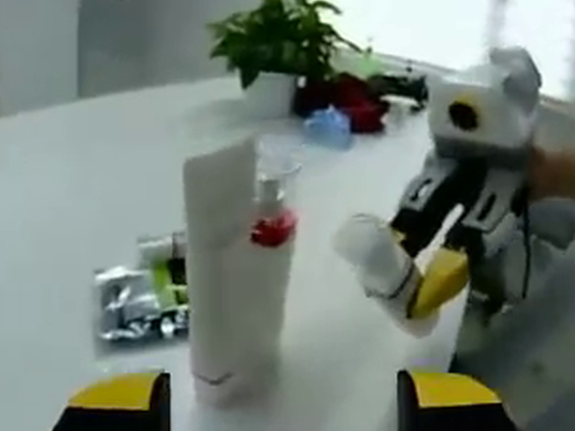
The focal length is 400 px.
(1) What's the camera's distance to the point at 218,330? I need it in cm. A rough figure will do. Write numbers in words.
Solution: twenty-three centimetres
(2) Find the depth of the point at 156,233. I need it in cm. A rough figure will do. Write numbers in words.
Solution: forty-seven centimetres
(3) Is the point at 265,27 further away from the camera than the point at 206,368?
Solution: yep
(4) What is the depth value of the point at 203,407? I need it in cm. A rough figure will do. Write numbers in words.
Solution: twenty-six centimetres
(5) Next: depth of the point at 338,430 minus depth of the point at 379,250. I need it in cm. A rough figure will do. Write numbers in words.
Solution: five centimetres
